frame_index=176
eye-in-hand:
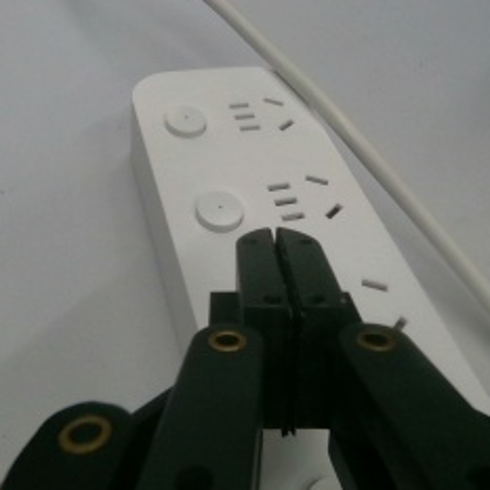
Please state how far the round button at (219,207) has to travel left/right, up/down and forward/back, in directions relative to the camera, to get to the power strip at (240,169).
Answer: 7 millimeters to the right, 14 millimeters up, 13 millimeters forward
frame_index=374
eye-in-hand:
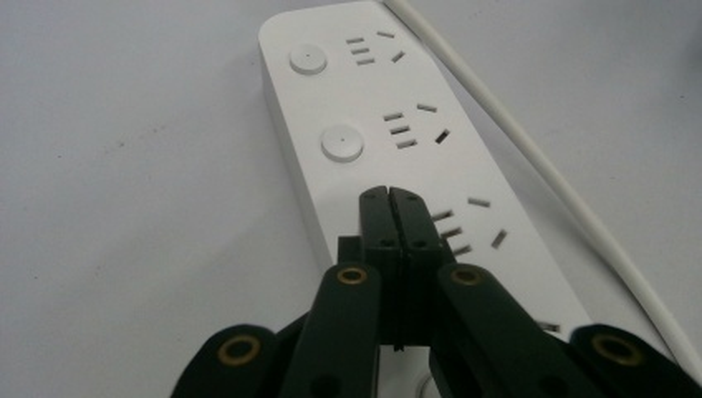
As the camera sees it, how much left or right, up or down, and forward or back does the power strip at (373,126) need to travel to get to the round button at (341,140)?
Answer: 11 millimeters to the left, 6 millimeters down, 6 millimeters back
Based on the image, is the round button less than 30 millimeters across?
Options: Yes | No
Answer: Yes
